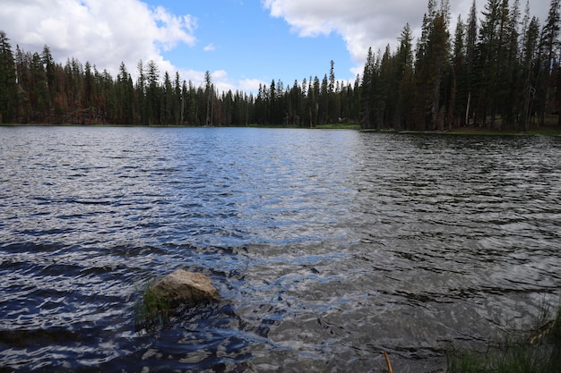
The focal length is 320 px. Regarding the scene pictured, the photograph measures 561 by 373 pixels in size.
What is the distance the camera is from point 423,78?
78.8 meters

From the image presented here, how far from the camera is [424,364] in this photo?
5.32 metres

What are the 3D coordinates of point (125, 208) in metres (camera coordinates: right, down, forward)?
(-7.22, 1.04, 14.73)

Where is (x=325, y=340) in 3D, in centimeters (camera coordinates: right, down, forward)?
(86, 294, 606)

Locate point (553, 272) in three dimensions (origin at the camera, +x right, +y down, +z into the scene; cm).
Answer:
(754, 238, 877)

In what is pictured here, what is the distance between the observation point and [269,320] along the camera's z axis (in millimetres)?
6645

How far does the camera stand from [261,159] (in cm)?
3478

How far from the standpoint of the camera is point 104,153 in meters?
36.6

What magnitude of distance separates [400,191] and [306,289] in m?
13.0

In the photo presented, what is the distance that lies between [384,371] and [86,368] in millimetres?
4892

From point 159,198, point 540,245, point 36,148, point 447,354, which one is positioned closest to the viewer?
point 447,354

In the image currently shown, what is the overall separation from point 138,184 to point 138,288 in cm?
1356

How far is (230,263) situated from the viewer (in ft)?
30.6

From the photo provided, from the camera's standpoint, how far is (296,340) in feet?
19.9

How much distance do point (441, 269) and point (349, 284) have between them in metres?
2.93

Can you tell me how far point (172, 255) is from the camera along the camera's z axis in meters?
9.77

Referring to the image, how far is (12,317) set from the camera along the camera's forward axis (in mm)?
6578

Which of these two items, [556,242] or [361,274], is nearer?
[361,274]

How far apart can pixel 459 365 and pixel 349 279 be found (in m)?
3.80

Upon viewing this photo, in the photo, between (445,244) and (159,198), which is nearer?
(445,244)

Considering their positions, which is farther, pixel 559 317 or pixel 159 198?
pixel 159 198

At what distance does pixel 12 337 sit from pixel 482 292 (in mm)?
10140

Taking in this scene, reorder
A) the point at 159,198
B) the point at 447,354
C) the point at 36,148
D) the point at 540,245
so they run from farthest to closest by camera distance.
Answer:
the point at 36,148 → the point at 159,198 → the point at 540,245 → the point at 447,354
